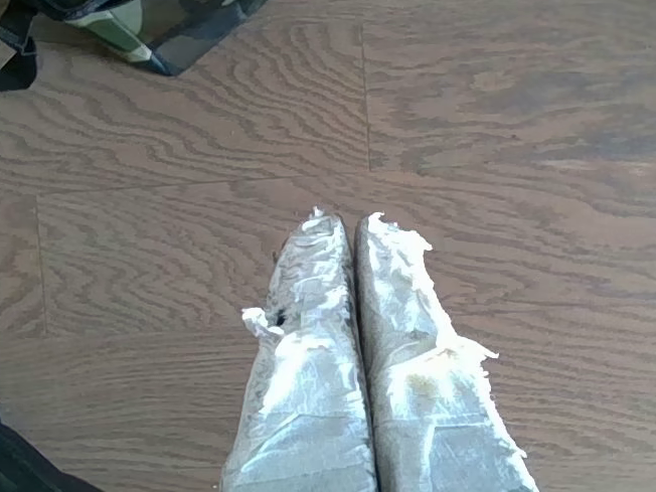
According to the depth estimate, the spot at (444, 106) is 57 centimeters from the camera.
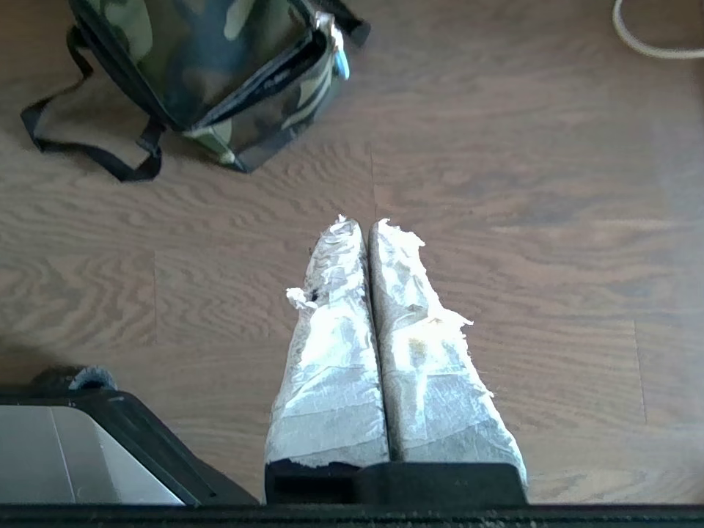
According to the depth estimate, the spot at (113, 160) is 63 centimeters from the camera.
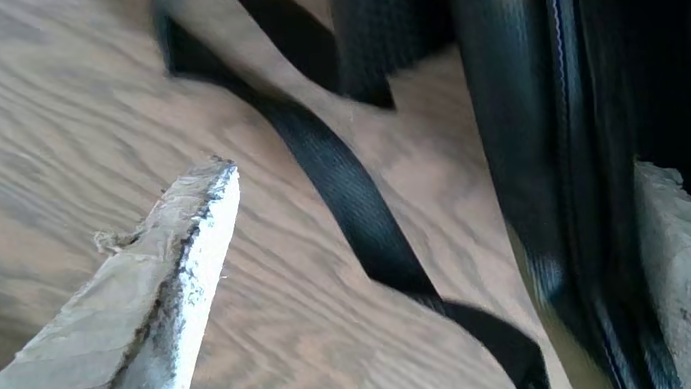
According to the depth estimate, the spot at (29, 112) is 29 centimeters from the camera.
